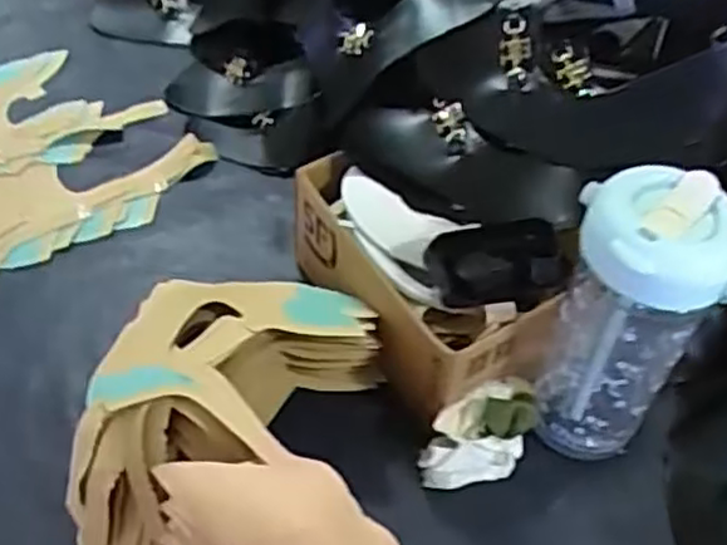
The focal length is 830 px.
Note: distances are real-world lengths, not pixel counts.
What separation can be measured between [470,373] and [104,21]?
0.609 metres

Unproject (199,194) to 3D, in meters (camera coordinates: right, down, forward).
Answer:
(-0.146, -0.070, 0.747)

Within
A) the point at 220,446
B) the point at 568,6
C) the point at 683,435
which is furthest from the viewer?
the point at 568,6

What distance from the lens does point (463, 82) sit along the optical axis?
64.9 centimetres

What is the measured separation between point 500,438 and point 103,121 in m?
0.485

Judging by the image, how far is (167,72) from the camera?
34.56 inches

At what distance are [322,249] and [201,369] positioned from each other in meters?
0.162

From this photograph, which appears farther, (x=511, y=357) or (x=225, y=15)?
(x=225, y=15)

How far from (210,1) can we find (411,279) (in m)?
0.486

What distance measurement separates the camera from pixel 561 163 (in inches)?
24.64

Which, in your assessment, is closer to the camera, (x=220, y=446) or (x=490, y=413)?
(x=220, y=446)

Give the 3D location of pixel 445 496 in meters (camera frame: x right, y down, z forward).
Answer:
(0.054, 0.150, 0.554)

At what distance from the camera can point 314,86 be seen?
782 millimetres

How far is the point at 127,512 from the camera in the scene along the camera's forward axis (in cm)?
48.1

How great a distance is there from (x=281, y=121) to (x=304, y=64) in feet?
0.193

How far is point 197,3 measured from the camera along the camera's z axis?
2.998ft

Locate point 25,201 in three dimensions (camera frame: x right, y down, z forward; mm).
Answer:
(-291, -61, 727)

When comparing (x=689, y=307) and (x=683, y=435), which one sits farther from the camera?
(x=683, y=435)

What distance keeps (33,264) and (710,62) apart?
1.753 ft

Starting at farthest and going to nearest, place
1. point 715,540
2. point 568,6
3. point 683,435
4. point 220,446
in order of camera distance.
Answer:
point 568,6
point 683,435
point 715,540
point 220,446

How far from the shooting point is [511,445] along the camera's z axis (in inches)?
21.87

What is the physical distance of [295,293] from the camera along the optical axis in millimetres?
599

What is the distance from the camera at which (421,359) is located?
0.546 meters
